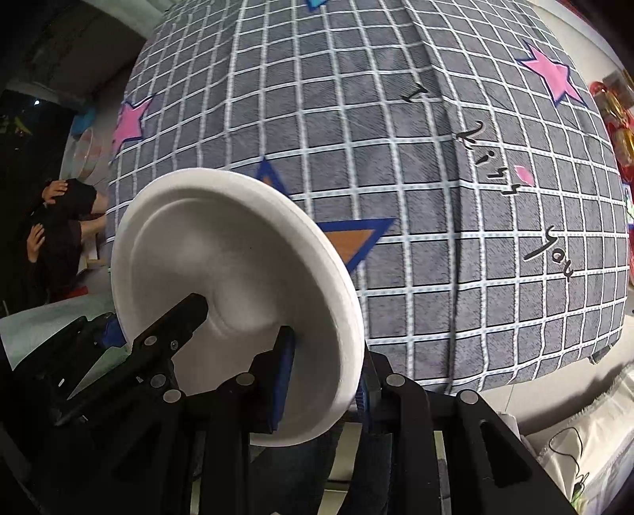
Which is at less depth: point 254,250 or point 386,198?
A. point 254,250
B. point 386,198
A. point 254,250
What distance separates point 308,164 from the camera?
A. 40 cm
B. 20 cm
B. 20 cm
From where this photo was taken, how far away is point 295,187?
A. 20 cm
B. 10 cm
A. 20 cm
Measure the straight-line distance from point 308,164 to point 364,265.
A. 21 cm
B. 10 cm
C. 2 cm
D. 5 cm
B. 10 cm
